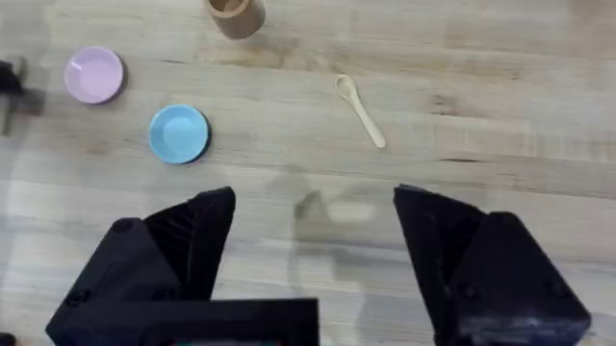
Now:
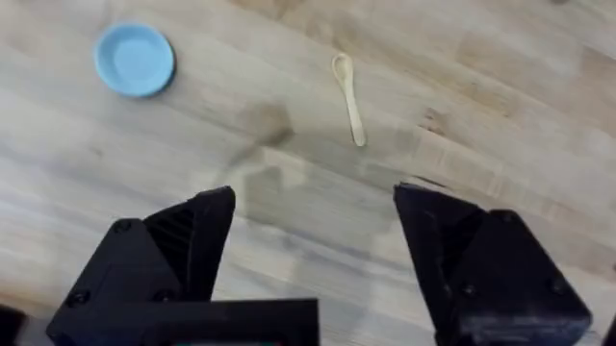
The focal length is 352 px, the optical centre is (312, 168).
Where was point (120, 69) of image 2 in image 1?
[169, 144]
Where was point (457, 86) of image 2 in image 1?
[455, 67]
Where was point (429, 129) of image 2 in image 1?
[442, 113]
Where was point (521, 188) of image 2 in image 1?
[558, 141]
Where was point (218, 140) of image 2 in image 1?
[258, 178]
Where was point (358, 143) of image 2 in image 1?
[379, 145]
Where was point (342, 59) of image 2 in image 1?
[342, 79]
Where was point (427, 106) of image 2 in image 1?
[433, 93]
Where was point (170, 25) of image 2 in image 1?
[198, 98]
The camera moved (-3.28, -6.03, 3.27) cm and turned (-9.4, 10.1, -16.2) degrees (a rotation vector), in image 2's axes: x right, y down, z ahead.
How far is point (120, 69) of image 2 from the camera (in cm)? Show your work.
Same point in image 1: (169, 144)
Lens distortion: small
Without the rotation = (169, 144) rotated by (9.4, -10.1, 16.2) degrees = (107, 26)
Disparity in y = 26 − 69 = -43 px
Pixels from centre = 26 − 168 = -142 px
Depth = (focal length × move down − pixels from centre × move ahead) ÷ disparity = (352 × (-6.03) − (-142) × 3.27) ÷ (-43) = (-2122.56 − (-464.34)) ÷ (-43) = -1658.22 ÷ (-43) = 38.6 cm
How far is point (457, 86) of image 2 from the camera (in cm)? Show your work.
Same point in image 1: (455, 67)
Lens distortion: small
Without the rotation = (455, 67) rotated by (9.4, -10.1, 16.2) degrees = (423, 46)
Disparity in y = 46 − 86 = -40 px
Pixels from centre = 46 − 168 = -122 px
Depth = (focal length × move down − pixels from centre × move ahead) ÷ disparity = (352 × (-6.03) − (-122) × 3.27) ÷ (-40) = (-2122.56 − (-398.94)) ÷ (-40) = -1723.62 ÷ (-40) = 43.1 cm
